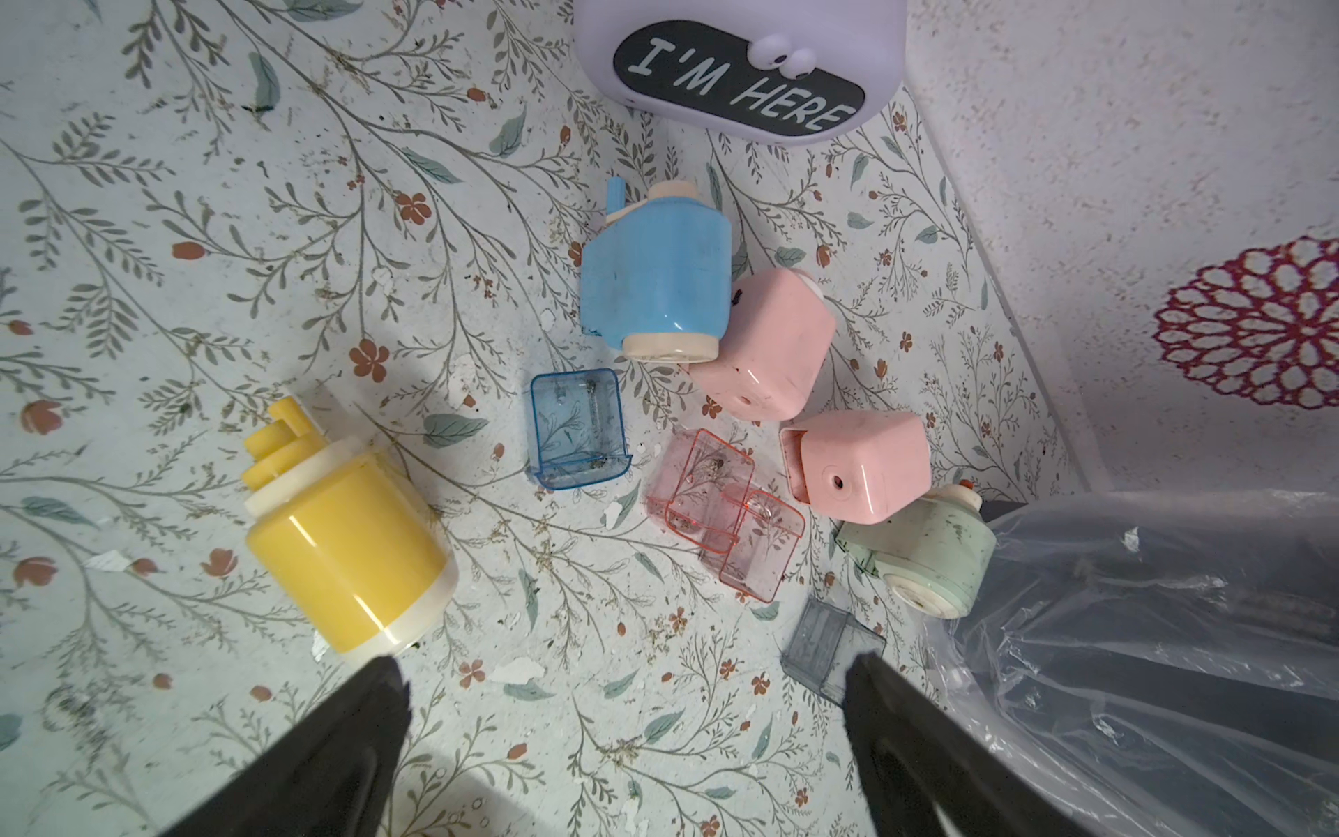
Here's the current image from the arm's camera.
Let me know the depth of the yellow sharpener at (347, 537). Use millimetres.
158 millimetres.
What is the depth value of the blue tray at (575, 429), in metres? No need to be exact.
0.28 metres.
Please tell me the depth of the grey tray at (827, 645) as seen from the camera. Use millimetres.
369 millimetres.
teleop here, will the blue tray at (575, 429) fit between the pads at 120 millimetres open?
Yes.
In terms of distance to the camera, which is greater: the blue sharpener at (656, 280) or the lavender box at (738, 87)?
The lavender box.
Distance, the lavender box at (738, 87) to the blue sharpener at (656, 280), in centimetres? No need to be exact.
13 centimetres.
